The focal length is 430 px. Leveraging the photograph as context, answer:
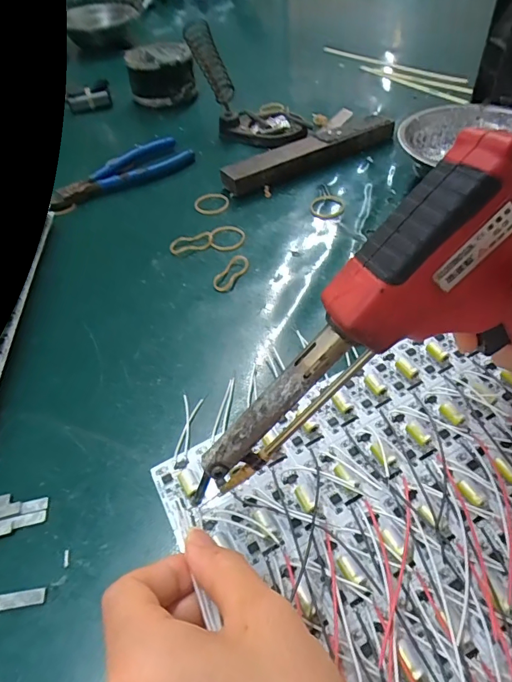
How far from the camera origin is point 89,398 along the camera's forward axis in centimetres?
26.1

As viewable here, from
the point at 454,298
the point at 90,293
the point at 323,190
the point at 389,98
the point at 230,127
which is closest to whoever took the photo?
the point at 454,298

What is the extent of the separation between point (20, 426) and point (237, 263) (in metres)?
0.184

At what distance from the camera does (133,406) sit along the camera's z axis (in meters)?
0.256

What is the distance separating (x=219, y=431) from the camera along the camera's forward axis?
238 mm

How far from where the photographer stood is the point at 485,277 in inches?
6.05

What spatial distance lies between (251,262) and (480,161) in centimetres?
21.1

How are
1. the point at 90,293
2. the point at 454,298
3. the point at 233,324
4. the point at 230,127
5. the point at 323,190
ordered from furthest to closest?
1. the point at 230,127
2. the point at 323,190
3. the point at 90,293
4. the point at 233,324
5. the point at 454,298

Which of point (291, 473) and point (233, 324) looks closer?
point (291, 473)

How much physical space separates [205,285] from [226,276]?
0.018 meters

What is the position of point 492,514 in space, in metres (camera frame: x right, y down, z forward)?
(0.107, 0.079, 0.195)

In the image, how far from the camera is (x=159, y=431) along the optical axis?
0.243 m

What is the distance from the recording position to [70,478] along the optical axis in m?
0.227

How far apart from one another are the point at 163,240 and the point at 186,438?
0.191 metres

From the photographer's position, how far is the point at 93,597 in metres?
0.191

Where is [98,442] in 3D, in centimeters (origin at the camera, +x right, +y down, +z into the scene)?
(-8.8, 5.7, 24.0)

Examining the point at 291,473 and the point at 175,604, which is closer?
the point at 175,604

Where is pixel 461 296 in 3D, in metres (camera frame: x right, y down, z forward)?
(0.074, -0.016, 0.156)

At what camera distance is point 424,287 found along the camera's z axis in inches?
5.83

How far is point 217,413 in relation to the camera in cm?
24.7

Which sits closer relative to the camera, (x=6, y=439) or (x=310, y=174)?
(x=6, y=439)

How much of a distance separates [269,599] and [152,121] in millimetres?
617

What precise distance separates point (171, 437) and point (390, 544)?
123mm
